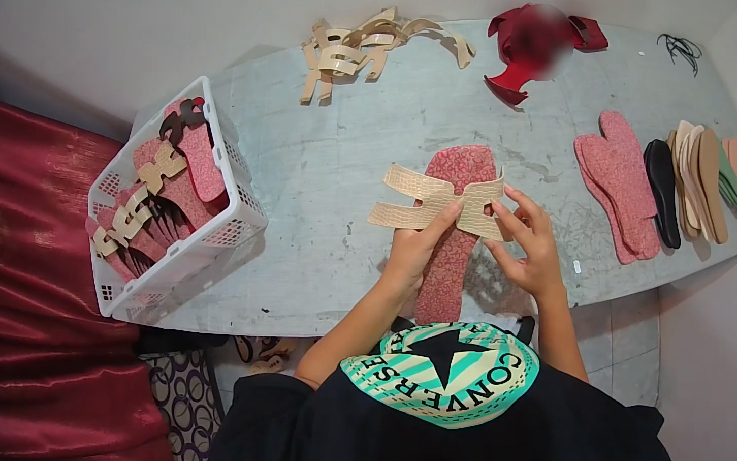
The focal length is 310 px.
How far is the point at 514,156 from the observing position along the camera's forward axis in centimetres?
53.6

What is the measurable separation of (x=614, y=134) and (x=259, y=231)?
761 mm

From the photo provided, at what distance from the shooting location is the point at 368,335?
35.1 centimetres

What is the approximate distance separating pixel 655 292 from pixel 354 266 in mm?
1406

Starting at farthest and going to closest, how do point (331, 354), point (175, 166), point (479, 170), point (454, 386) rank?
point (175, 166), point (331, 354), point (479, 170), point (454, 386)

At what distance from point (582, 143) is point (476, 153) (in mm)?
377

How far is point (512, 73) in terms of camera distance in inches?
22.13

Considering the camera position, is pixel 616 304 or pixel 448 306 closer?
pixel 448 306

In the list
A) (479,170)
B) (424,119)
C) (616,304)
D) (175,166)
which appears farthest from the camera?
(616,304)

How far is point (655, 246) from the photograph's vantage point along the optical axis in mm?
421

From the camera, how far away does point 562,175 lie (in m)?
0.503

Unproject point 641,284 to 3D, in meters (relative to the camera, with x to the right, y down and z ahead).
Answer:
(0.519, 0.117, 0.426)

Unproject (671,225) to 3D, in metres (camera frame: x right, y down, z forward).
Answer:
(0.601, 0.001, 0.405)

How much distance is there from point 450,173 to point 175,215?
60.9 centimetres

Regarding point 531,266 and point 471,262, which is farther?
point 471,262

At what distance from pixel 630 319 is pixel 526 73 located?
122.0 centimetres

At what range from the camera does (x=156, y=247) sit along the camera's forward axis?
55.3cm

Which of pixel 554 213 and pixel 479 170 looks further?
pixel 554 213

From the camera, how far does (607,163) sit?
463 mm

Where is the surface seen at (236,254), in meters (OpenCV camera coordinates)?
(-0.275, 0.052, 0.607)

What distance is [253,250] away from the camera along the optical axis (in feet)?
1.983

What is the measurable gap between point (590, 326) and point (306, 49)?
146.7cm

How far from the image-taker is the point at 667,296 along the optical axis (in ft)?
3.090
